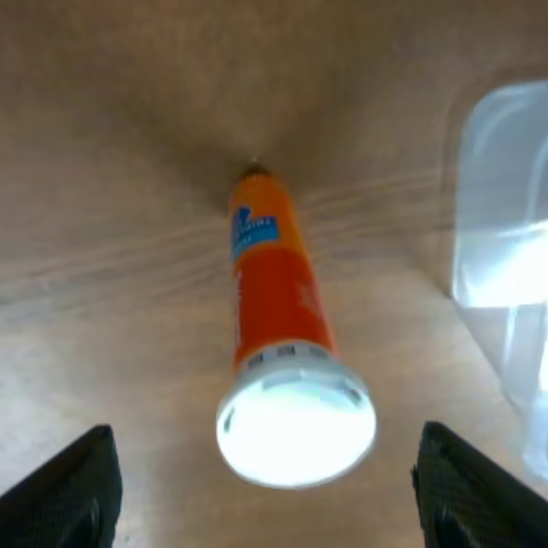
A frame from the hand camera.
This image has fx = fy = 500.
[request] Does the white cap fit in 2.1 in of space side to side? Reply YES or NO.
[reply] YES
[request] How far away does the white cap sit from the point where this was shot? Give it in inches. Leave out the unit.
[reply] 4.2
